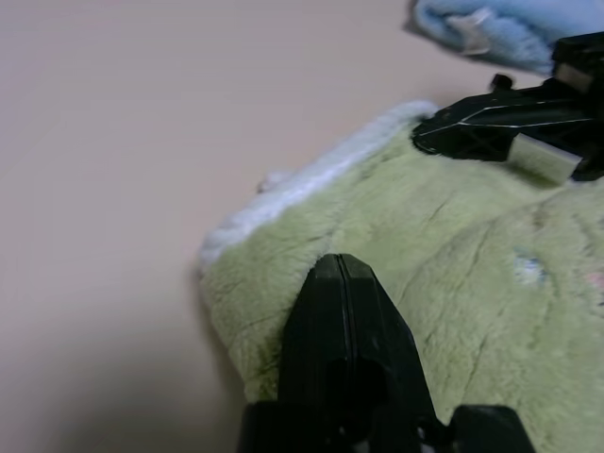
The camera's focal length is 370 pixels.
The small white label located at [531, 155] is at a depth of 17.2 centimetres.
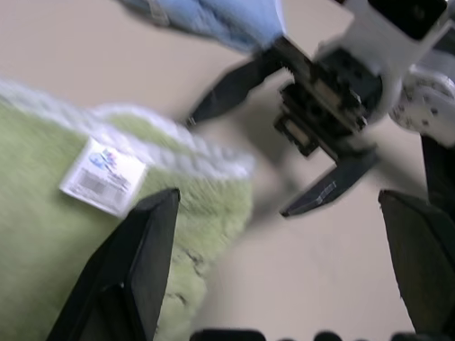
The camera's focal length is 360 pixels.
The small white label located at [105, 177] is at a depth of 14.6 centimetres.
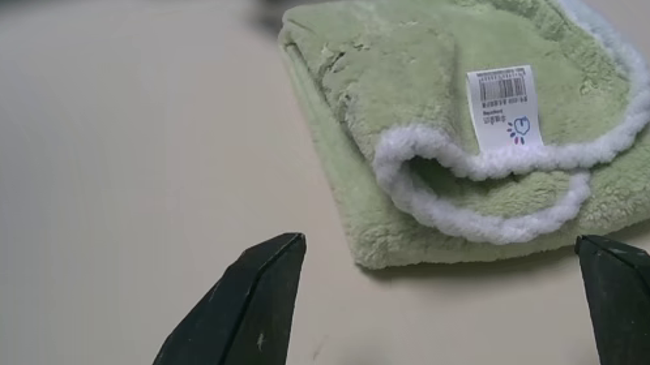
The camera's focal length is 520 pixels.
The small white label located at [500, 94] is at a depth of 18.5 centimetres.
